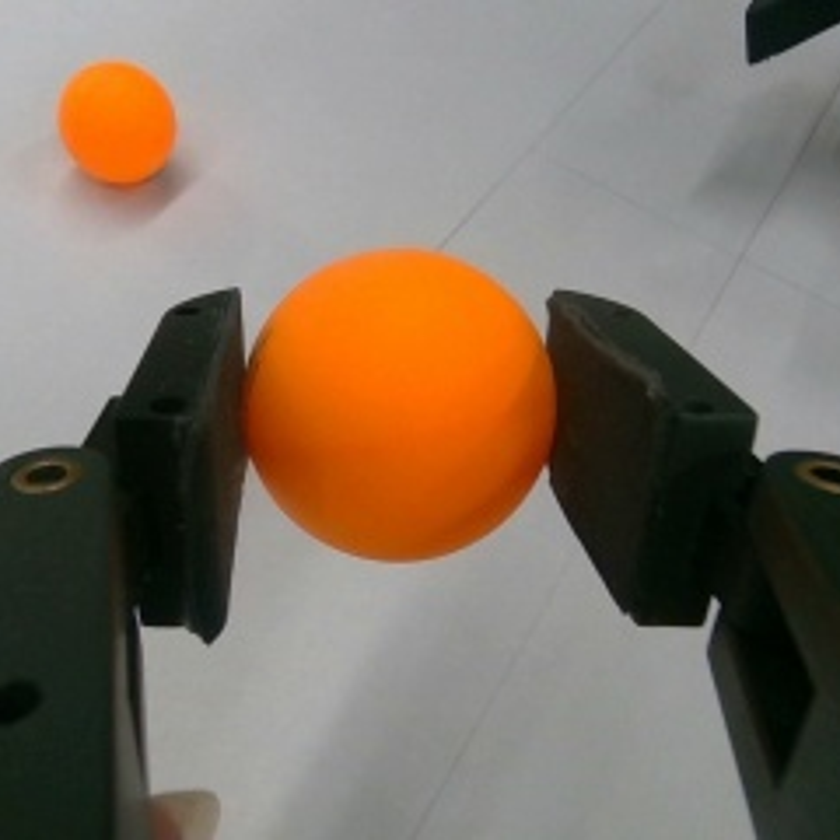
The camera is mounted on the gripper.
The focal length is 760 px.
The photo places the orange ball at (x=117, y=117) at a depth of 25 centimeters.
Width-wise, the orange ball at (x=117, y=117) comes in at 4 centimeters.
